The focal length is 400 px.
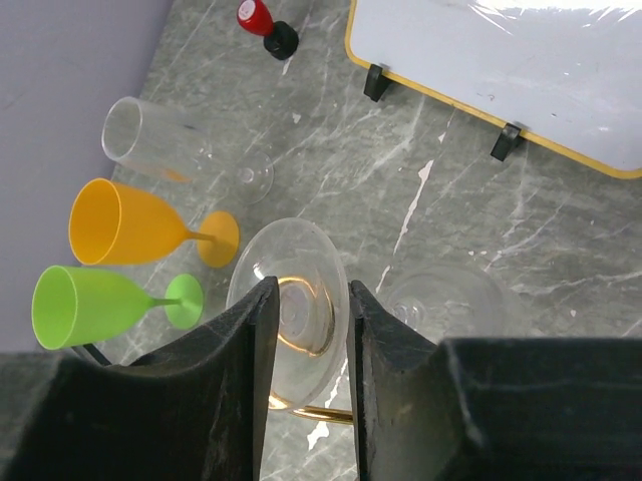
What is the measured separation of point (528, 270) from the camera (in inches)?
13.24

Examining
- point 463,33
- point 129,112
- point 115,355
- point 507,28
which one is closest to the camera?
point 507,28

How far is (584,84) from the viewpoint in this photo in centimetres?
28.7

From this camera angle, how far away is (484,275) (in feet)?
1.159

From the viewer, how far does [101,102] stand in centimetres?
62.9

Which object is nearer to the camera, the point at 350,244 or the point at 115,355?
the point at 350,244

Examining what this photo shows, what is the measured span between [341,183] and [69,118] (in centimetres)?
46.3

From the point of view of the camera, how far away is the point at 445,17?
334 mm

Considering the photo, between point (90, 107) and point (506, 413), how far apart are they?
2.426 ft

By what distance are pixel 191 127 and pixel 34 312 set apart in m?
0.255

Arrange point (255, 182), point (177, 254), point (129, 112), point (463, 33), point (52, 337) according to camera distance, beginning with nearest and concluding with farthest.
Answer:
1. point (463, 33)
2. point (129, 112)
3. point (52, 337)
4. point (255, 182)
5. point (177, 254)

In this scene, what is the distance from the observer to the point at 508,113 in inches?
12.97

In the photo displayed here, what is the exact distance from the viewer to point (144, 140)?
1.105 feet

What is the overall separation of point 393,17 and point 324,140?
0.473ft

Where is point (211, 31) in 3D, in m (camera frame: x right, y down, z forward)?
(-0.171, -0.300, 0.568)

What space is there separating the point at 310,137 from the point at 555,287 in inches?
11.66

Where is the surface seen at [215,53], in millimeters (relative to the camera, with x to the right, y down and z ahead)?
(-162, -263, 559)

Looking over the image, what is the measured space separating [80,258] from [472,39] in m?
0.408

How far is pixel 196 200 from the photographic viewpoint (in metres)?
0.543

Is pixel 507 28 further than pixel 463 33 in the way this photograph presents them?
No

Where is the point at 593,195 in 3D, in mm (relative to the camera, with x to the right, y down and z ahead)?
(217, -34, 319)

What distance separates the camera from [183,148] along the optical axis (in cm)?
37.3

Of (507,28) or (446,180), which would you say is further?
(446,180)
